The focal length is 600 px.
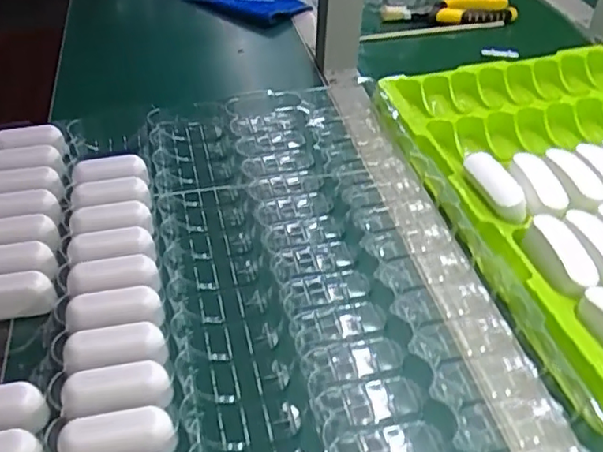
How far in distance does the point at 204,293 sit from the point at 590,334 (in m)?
0.250

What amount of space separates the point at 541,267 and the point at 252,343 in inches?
8.14

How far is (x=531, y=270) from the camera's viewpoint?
1.434 feet

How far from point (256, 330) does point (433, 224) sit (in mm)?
171

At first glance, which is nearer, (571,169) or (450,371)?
(450,371)

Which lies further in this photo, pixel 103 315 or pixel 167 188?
pixel 167 188

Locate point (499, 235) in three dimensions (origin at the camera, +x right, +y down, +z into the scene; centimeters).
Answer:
(14.5, 0.7, 46.3)

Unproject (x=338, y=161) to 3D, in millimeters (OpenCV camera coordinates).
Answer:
(32, -59, 547)

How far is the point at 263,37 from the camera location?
82.5 cm

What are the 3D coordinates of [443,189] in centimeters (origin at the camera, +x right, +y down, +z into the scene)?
(11.2, -2.9, 49.4)

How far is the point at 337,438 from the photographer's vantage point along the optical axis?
0.356 metres

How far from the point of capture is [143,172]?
49.4cm

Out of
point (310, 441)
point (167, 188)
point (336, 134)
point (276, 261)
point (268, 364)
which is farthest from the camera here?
point (336, 134)

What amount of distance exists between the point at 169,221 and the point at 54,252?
0.293 ft

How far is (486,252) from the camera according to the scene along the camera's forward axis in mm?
455

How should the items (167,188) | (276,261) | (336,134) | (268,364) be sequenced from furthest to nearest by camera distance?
(336,134) → (167,188) → (276,261) → (268,364)

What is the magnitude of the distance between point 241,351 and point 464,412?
141mm

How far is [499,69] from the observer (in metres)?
0.647

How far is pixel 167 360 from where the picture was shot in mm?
367

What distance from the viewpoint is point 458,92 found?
25.13 inches

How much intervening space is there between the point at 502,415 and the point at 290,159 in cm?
27.7

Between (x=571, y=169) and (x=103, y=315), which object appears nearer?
(x=103, y=315)

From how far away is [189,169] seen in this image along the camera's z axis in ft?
1.761
